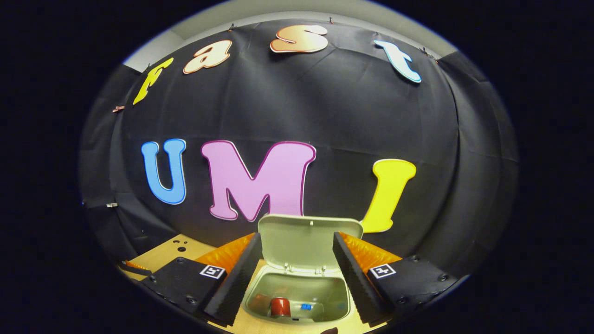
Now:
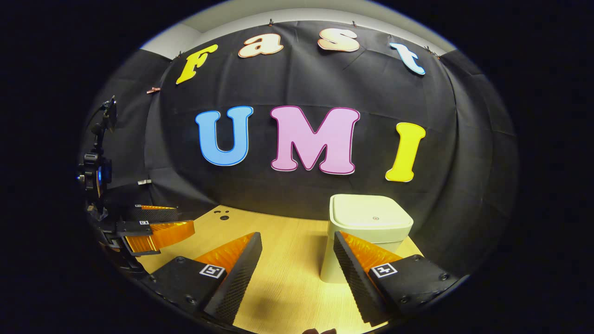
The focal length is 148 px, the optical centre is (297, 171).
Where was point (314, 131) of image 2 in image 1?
[252, 176]
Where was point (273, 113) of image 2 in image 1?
[203, 150]
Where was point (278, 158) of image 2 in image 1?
[215, 205]
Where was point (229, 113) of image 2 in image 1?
[165, 146]
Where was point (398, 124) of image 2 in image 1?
[376, 163]
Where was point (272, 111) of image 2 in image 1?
[202, 147]
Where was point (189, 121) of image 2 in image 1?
[137, 151]
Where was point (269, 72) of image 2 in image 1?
[207, 92]
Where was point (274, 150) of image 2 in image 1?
[210, 195]
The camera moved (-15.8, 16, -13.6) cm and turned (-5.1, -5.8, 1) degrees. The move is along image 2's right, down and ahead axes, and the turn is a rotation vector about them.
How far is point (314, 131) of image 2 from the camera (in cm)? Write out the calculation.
In image 1: (252, 176)
Lens distortion: too large to triangulate
Depth by eye: about 56.7 cm
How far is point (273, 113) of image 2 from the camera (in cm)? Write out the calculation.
In image 1: (203, 150)
Lens distortion: too large to triangulate
Depth by eye: about 56.0 cm
